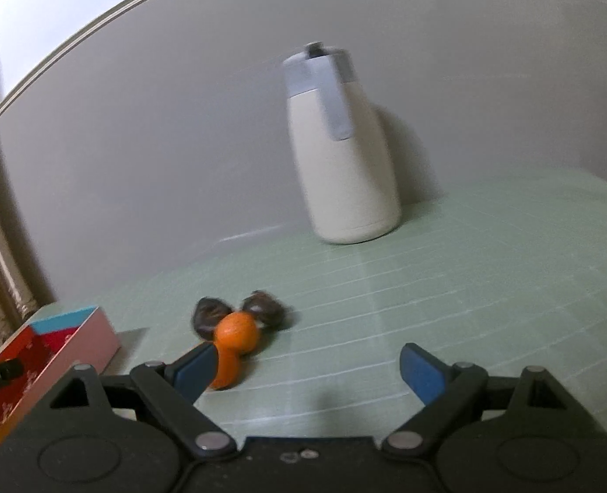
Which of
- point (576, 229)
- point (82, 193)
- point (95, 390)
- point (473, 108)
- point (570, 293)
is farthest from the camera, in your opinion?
point (82, 193)

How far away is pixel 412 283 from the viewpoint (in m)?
0.30

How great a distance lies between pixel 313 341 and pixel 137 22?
0.63m

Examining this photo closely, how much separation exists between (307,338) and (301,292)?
0.275 ft

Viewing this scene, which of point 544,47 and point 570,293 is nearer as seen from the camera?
point 570,293

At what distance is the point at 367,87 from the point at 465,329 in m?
0.41

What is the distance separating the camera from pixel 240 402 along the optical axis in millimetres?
216

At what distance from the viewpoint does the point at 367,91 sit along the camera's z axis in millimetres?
480

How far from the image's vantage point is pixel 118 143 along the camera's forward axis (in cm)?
53.4

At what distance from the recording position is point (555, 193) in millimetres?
400

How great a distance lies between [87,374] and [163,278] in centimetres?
48.2

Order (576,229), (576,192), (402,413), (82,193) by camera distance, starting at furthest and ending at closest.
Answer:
(82,193), (576,192), (576,229), (402,413)

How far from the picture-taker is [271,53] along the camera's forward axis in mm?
469

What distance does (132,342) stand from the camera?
345mm

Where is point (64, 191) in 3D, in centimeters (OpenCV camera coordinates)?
(-52.4, -13.2, 57.2)

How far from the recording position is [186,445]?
0.05 m

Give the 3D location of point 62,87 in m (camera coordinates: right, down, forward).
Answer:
(-0.514, -0.352, 0.494)

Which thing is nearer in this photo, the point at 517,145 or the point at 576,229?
the point at 576,229

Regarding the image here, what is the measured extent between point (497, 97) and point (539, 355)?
1.574ft

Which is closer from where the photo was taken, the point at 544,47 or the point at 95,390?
the point at 95,390

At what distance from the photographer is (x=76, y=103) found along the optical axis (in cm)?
50.7

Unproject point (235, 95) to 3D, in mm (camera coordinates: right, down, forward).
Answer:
(-113, -253, 497)

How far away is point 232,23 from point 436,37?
34.2 centimetres
